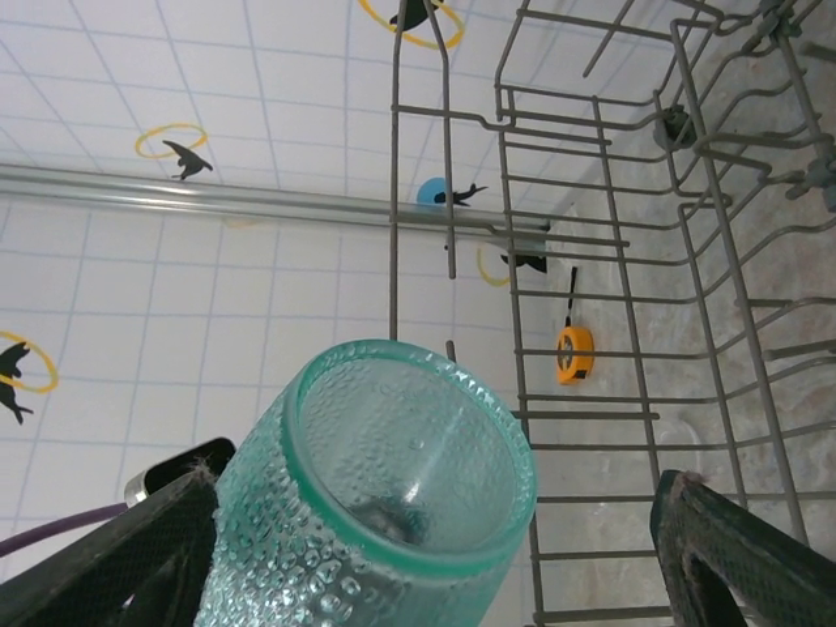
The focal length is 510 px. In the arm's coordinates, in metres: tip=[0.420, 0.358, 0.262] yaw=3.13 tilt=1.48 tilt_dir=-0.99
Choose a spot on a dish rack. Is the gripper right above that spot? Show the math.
Dish rack: pixel (745, 408)
Where the gripper would land: (507, 502)
Offset right in the picture ≈ -0.194 m, after correcting for the viewing angle (in raw pixels, the point is right of the landing spot)
Offset up in the picture ≈ 0.098 m
Picture right, in the arm's axes = (cos(yaw), sin(yaw)) = (cos(3.13), sin(3.13)) = (-1.000, 0.012)
Picture up, in the arm's axes = (-sin(yaw), cos(yaw)) = (-0.012, -1.000)
Move = offset right · picture right + offset up · picture up = -0.194 · (-1.000, 0.012) + 0.098 · (-0.012, -1.000) = (0.193, -0.100) m
Goal = tip + move = (0.420, 0.358) + (0.193, -0.100) = (0.613, 0.258) m
Distance to move = √(0.193² + (-0.100)²) = 0.217 m
Lined up (within 0.02 m)? 0.217 ≥ 0.02, so no
